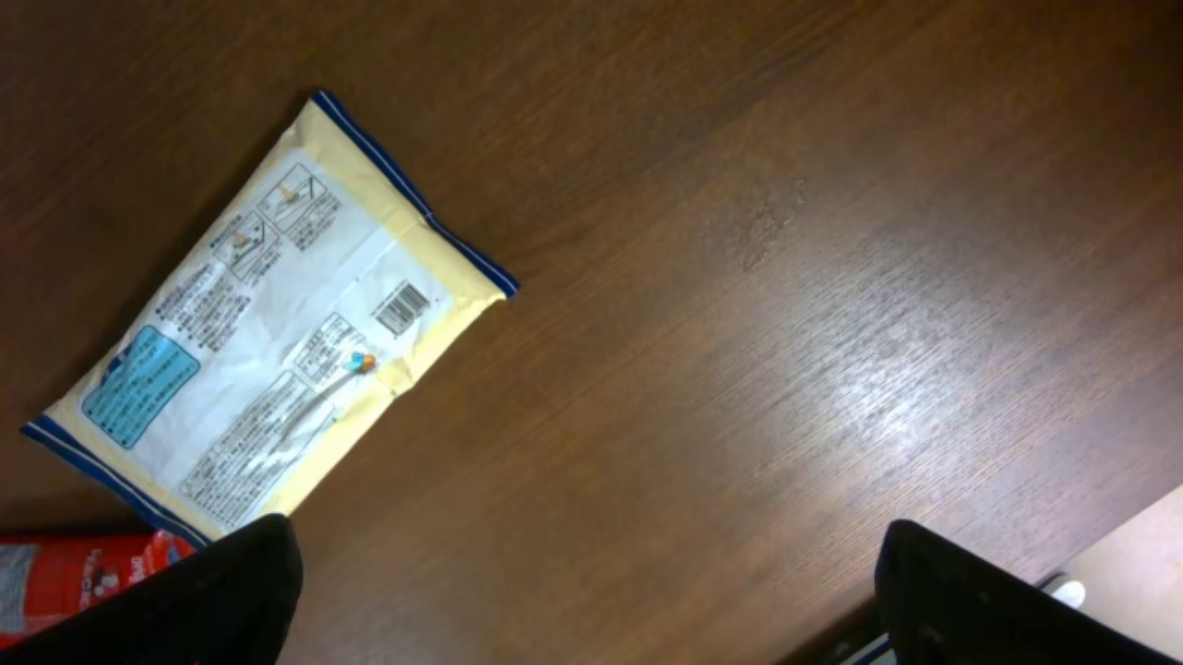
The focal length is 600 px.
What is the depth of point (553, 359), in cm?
34.6
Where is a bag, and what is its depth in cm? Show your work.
Location: (326, 289)
Edges: (113, 489), (417, 191)
Apparent span = √((417 - 113)² + (489 - 191)²) = 426 px
True span ≈ 22.1 cm
Depth = focal length · true span / apparent span = 600 · 22.1 / 426 = 31.1 cm
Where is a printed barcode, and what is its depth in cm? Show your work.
Location: (403, 307)
Edges: (385, 325), (418, 292)
Apparent span = √((418 - 385)² + (325 - 292)²) = 47 px
True span ≈ 2.4 cm
Depth = focal length · true span / apparent span = 600 · 2.4 / 47 = 30.6 cm
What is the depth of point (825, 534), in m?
0.384
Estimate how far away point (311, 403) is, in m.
0.311
